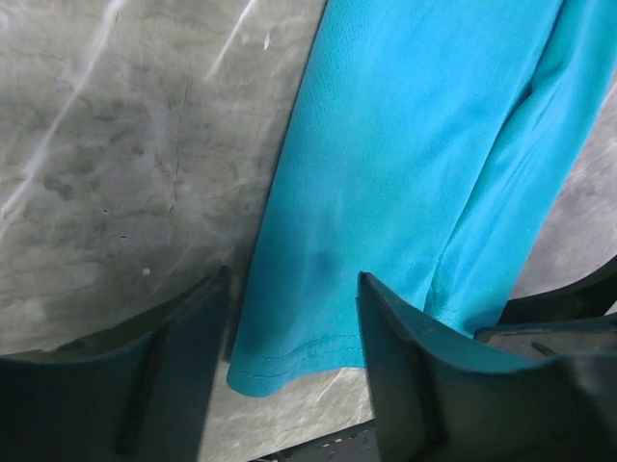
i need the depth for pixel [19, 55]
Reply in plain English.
The z-distance from the camera to pixel [19, 55] is 9.1 centimeters.
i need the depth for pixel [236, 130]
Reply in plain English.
The z-distance from the camera to pixel [236, 130] is 13.0 centimeters.
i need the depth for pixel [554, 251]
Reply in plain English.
The z-distance from the camera to pixel [554, 251] is 34.3 centimeters.
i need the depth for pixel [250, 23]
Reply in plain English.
The z-distance from the camera to pixel [250, 23] is 11.9 centimeters.
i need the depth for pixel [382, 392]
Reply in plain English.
The z-distance from the camera to pixel [382, 392] is 10.1 centimeters.
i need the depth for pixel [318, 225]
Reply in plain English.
The z-distance from the camera to pixel [318, 225] is 16.1 centimeters.
